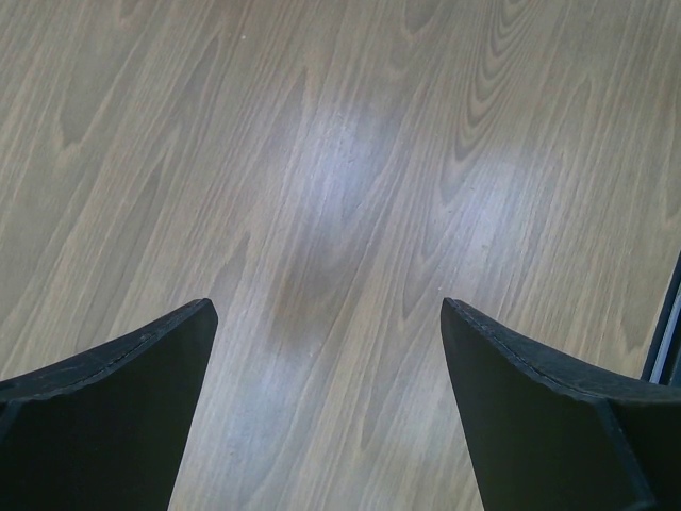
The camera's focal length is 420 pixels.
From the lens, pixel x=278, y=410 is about 30cm away.
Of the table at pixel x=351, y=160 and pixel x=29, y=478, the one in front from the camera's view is pixel x=29, y=478.
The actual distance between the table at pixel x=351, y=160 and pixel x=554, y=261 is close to 17cm.
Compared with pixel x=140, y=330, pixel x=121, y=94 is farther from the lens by 20cm.
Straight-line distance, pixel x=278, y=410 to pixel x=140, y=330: 21cm.
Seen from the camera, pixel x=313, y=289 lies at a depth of 31cm.
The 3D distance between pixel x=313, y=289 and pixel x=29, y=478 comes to 24cm.
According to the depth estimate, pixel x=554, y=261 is 32cm from the camera.
